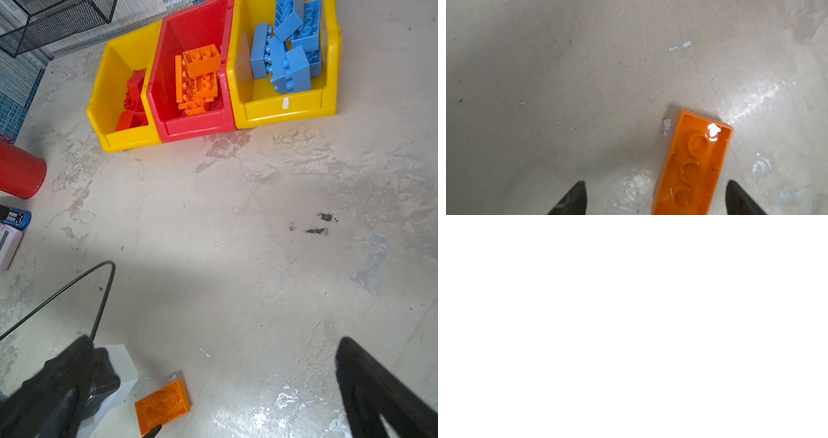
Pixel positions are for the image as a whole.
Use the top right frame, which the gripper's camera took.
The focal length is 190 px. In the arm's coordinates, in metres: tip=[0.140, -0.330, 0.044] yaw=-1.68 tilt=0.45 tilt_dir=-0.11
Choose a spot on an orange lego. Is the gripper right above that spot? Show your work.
Orange lego: at (693, 175)
Going straight down, the gripper lands at: (657, 163)
Error right in the picture ≈ 0.021 m
Error up in the picture ≈ -0.003 m
Picture right, in the arm's axes = (cos(yaw), sin(yaw)) = (cos(-1.68), sin(-1.68)) = (-0.109, -0.994)
Picture up, in the arm's axes = (-sin(yaw), cos(yaw)) = (0.994, -0.109)
Move = error right · picture right + error up · picture up = 0.021 · (-0.109, -0.994) + (-0.003) · (0.994, -0.109) = (-0.005, -0.021) m
New position = tip + move = (0.140, -0.330) + (-0.005, -0.021) = (0.135, -0.351) m
Distance to move = √((-0.005)² + (-0.021)²) = 0.022 m
Lined up (within 0.02 m)? 0.022 ≥ 0.02, so no
